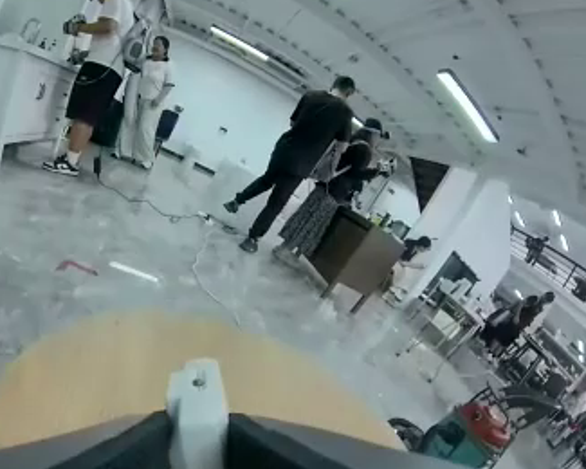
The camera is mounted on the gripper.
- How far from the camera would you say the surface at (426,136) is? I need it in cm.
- approx. 513.4 centimetres
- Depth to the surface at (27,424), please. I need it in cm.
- approx. 8.8 centimetres
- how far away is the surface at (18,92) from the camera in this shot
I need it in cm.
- approx. 102.9 centimetres
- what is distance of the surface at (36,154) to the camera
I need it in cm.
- approx. 160.8 centimetres
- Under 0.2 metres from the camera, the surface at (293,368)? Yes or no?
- no
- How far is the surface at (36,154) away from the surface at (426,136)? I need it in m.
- approx. 5.849 metres
